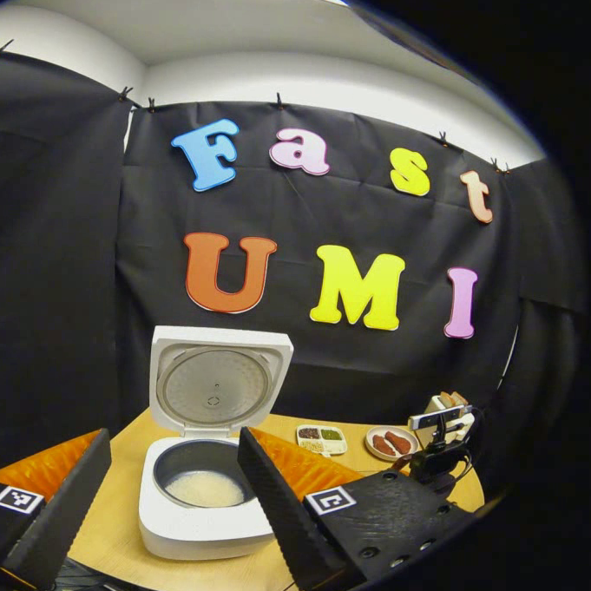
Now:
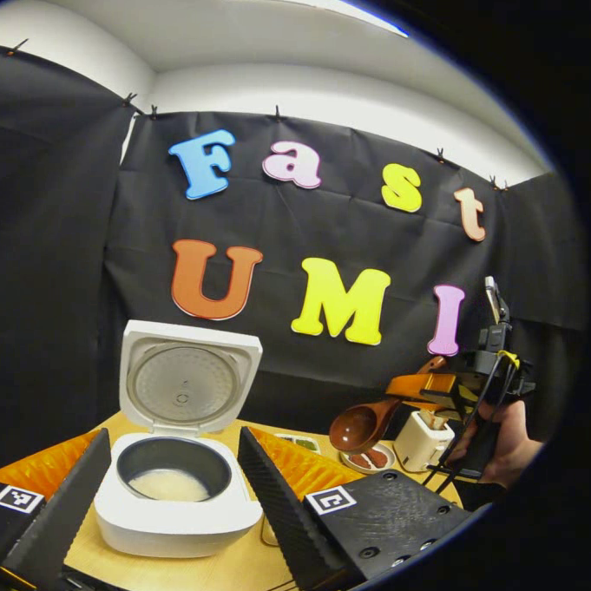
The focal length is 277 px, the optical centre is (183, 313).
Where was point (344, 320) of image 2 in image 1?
[362, 307]
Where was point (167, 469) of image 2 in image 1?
[200, 472]
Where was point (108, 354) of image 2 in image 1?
[125, 355]
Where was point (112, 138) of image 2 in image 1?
[111, 133]
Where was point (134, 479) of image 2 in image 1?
[170, 484]
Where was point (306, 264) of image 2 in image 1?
[321, 251]
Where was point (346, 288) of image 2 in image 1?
[362, 274]
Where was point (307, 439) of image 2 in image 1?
[331, 429]
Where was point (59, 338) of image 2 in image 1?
[76, 342]
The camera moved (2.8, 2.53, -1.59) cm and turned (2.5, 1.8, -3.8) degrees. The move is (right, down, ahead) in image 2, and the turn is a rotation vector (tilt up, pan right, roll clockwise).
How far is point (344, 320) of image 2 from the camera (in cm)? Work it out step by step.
Same point in image 1: (362, 307)
Lens distortion: too large to triangulate
Depth by eye ≈ 82.8 cm
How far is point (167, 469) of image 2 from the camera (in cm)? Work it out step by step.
Same point in image 1: (200, 472)
Lens distortion: too large to triangulate
Depth by eye ≈ 47.1 cm
